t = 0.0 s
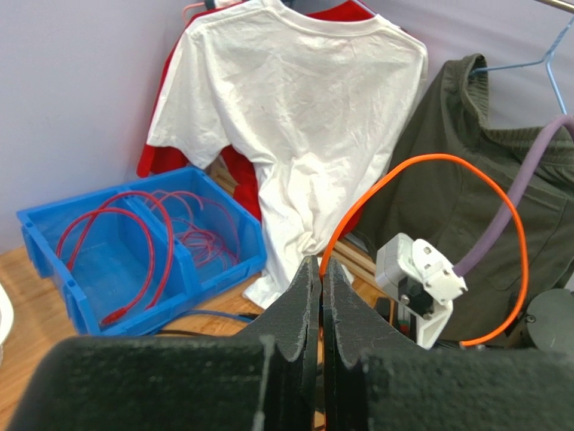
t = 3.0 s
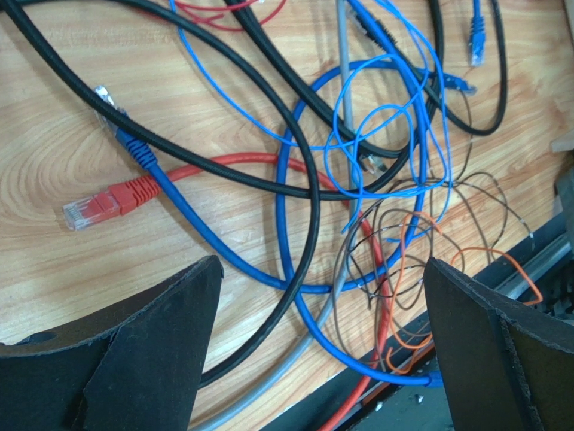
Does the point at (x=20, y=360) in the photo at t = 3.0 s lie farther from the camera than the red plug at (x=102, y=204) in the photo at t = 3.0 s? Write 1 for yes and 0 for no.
0
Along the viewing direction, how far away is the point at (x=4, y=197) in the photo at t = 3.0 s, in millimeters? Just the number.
181
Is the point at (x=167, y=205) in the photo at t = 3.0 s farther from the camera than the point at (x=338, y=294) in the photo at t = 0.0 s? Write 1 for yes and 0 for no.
1
